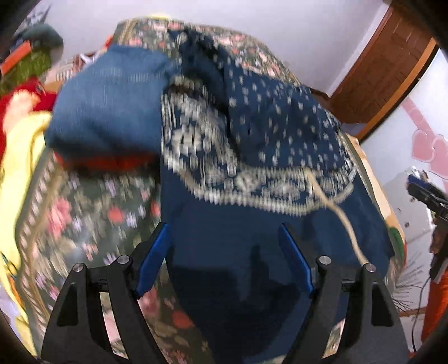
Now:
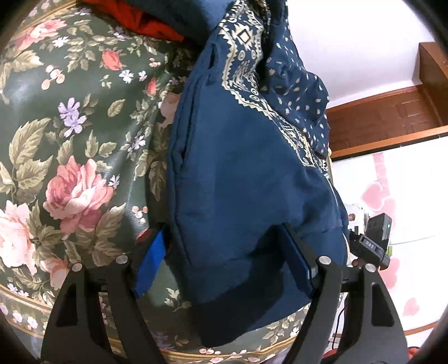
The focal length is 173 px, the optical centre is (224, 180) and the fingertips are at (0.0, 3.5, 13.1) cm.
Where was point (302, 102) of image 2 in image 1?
[292, 130]
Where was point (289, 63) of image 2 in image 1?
[253, 109]
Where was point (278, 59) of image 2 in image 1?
[240, 116]
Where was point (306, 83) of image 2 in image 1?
[281, 116]
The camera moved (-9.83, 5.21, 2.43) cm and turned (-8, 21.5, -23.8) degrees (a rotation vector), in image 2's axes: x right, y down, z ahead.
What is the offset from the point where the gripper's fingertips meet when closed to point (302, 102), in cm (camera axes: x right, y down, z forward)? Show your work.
In image 1: (292, 130)
Lens distortion: too large to triangulate
Depth ≈ 25.8 cm
Right of the camera ≈ 13.7 cm
Down from the camera ≈ -13.6 cm
Offset = (right, down, depth) − fingertips = (13.7, -13.6, 25.8) − (0.0, 3.5, 13.1) = (13.7, -17.1, 12.7) cm
Between the fingers? no
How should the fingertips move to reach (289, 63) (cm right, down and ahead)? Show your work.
In image 1: (253, 109)
Lens distortion: too large to triangulate
Depth ≈ 19.8 cm
Right of the camera ≈ 9.5 cm
Down from the camera ≈ -17.3 cm
Offset = (right, down, depth) − fingertips = (9.5, -17.3, 19.8) − (0.0, 3.5, 13.1) = (9.5, -20.8, 6.7) cm
Between the fingers? no
